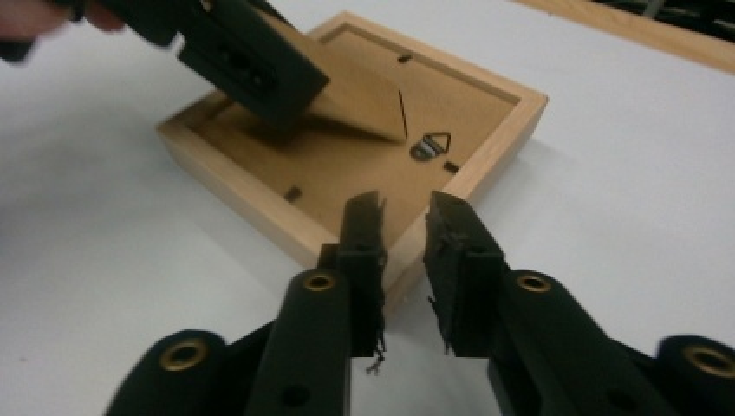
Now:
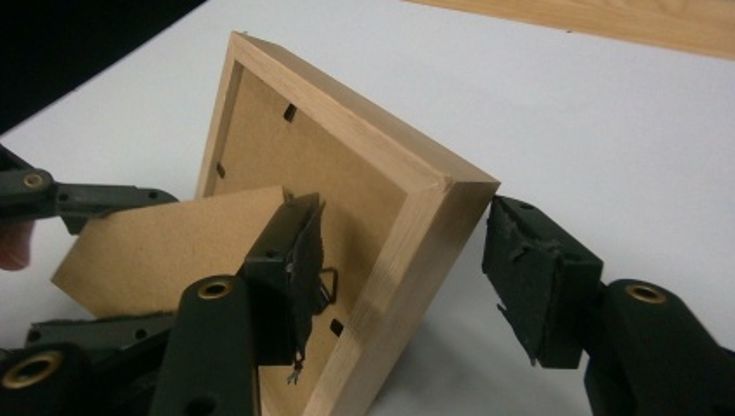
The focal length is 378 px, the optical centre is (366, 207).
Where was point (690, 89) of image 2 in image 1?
[649, 71]
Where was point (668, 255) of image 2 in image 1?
[647, 186]
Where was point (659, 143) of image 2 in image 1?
[631, 105]
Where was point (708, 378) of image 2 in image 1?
on the gripper
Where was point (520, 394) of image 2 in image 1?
hidden
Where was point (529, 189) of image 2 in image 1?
hidden
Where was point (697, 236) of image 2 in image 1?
[667, 174]
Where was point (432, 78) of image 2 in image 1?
[428, 28]
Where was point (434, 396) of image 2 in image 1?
hidden
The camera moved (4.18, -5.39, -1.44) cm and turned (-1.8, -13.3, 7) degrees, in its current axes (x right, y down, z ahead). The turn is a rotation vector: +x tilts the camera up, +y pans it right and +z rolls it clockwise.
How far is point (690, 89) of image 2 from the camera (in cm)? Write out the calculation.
Same point in image 1: (649, 71)
Lens distortion: small
Corrected for the turn = (649, 71) rotated by (1.8, 13.3, -7) degrees = (798, -26)
Disparity in y = -26 - 89 = -115 px
Pixels from centre = -26 - 207 = -233 px
Depth = (focal length × move down - pixels from centre × move ahead) / disparity = (378 × (-5.39) - (-233) × (-1.44)) / (-115) = (-2037.42 - 335.52) / (-115) = -2372.94 / (-115) = 20.6 cm
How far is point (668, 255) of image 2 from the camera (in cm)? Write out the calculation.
Same point in image 1: (647, 186)
Lens distortion: small
Corrected for the turn = (647, 186) rotated by (1.8, 13.3, -7) degrees = (810, 118)
Disparity in x = 810 - 668 = 142 px
Pixels from centre = 810 - 366 = 444 px
Depth = (focal length × move right - pixels from centre × move ahead) / disparity = (378 × 4.18 - 444 × (-1.44)) / 142 = (1580.04 - (-639.36)) / 142 = 2219.4 / 142 = 15.6 cm
